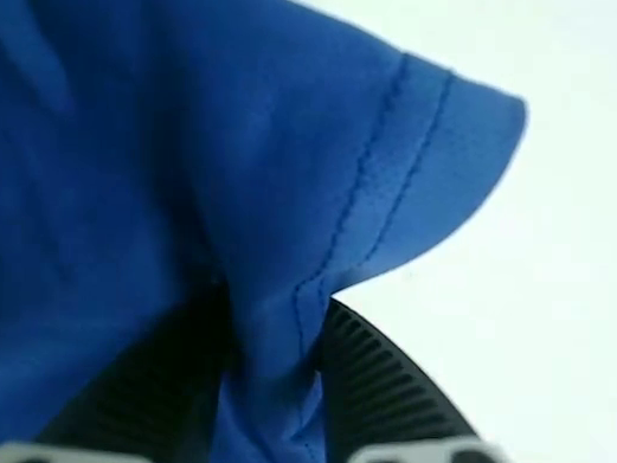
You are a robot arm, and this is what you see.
Need the closer of point (129, 444) and point (546, 110) to the camera.
Looks like point (129, 444).
Point (505, 204) closer than 8.2 cm to the lens?
Nope.
What is the direct line distance between point (277, 340) and point (129, 444)? No need to be exact.
Somewhere around 5 cm.
